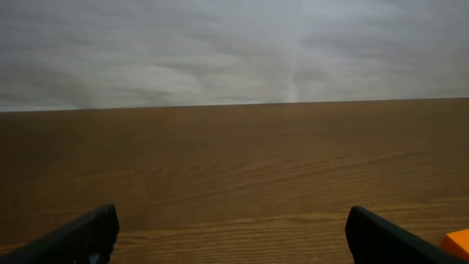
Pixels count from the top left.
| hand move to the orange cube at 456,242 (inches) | right 7.6; down 4.1; forward 3.3 |
